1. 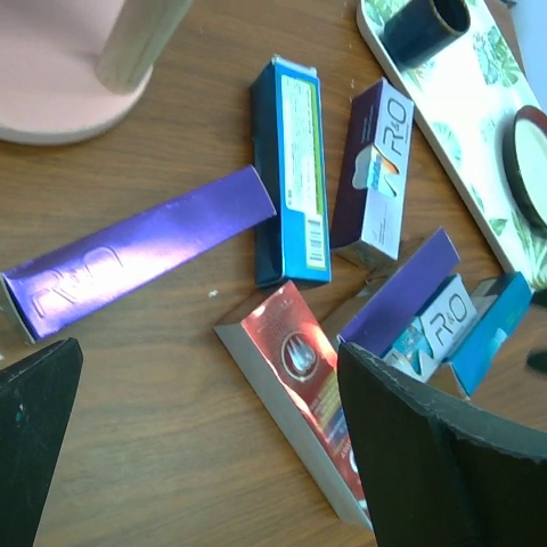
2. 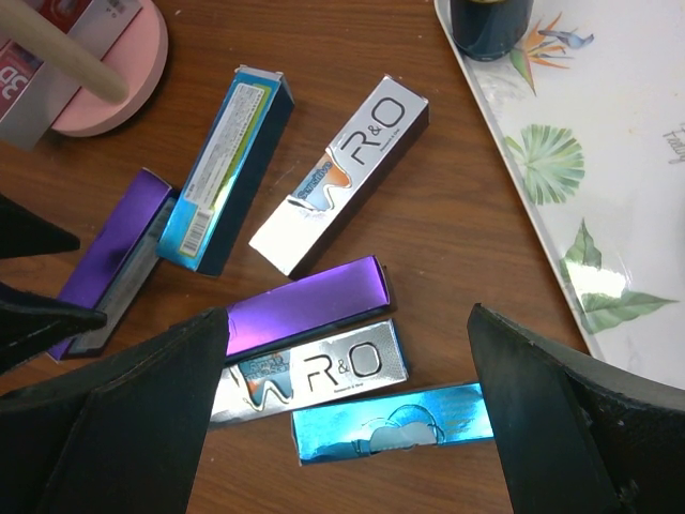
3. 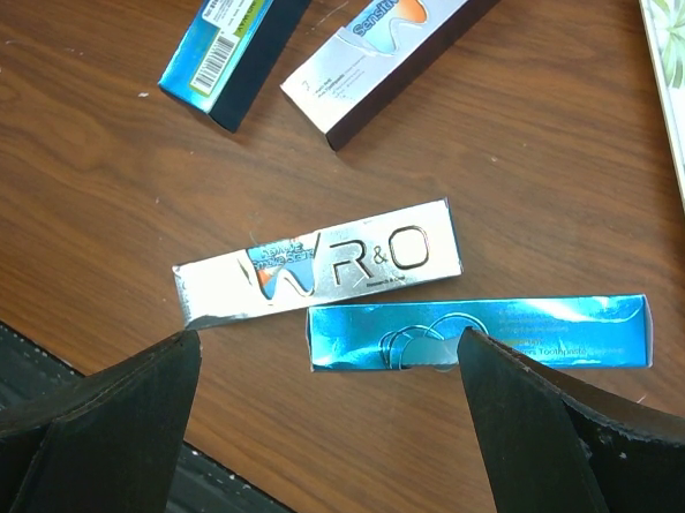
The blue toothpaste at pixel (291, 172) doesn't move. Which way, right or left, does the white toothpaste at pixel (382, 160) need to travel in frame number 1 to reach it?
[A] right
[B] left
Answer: [B] left
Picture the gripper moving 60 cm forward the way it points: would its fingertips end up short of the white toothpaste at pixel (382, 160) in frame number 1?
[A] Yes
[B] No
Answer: [B] No
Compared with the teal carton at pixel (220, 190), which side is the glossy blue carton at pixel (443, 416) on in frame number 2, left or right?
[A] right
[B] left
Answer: [A] right
